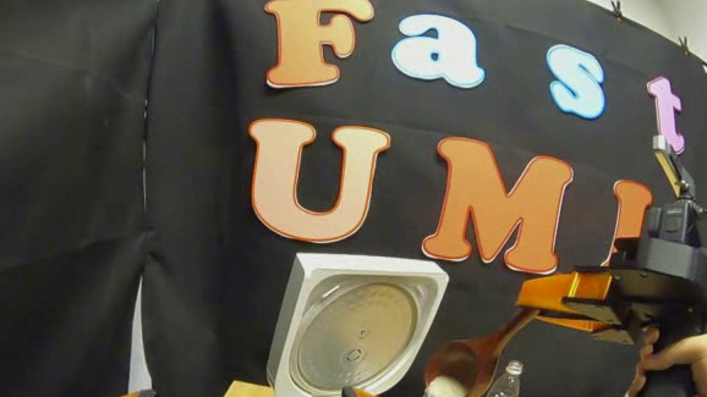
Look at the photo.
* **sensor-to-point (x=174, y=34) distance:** 90.2cm
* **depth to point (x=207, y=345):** 92.9cm
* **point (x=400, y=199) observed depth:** 87.7cm
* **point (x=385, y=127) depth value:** 88.9cm
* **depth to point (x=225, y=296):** 93.1cm
